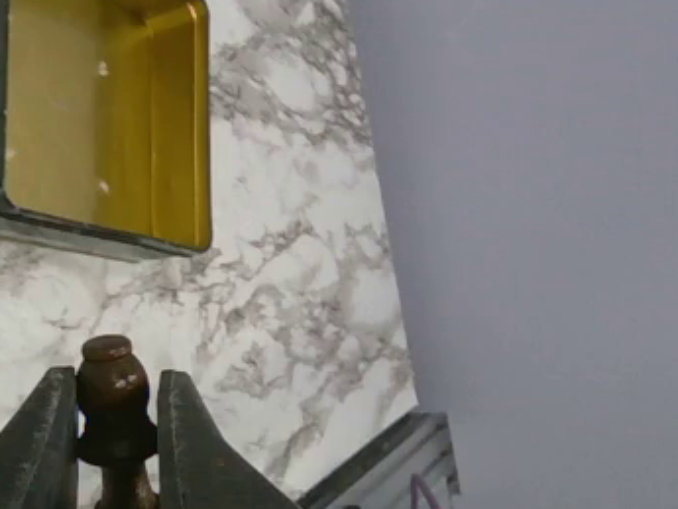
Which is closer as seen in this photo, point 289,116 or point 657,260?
point 289,116

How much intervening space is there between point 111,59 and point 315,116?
0.28m

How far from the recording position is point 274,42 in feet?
2.40

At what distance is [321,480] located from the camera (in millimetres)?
718

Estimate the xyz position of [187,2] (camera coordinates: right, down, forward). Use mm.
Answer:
(-98, -162, 543)

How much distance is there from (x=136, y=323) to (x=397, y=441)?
1.288ft

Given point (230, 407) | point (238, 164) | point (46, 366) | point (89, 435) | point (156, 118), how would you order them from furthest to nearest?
point (238, 164)
point (230, 407)
point (156, 118)
point (46, 366)
point (89, 435)

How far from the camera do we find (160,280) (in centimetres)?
55.9

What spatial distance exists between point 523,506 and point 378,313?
261 millimetres

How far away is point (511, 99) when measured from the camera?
0.85 metres

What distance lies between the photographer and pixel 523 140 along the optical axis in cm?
85.6

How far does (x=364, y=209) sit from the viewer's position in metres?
0.85

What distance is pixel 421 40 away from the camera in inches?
34.69

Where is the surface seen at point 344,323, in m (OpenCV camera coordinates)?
(0.002, 0.062, 0.787)

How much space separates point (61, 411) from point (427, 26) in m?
0.81

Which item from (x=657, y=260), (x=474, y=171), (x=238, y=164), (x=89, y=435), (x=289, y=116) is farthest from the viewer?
(x=474, y=171)

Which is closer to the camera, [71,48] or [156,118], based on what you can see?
[71,48]

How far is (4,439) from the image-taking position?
0.330ft

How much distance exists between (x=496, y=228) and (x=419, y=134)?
0.398 ft

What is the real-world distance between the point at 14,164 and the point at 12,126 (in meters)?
0.02

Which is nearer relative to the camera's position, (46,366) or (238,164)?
(46,366)

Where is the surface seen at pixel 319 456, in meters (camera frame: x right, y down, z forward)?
(-0.019, 0.169, 0.718)

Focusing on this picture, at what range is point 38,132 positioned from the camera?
47.0cm
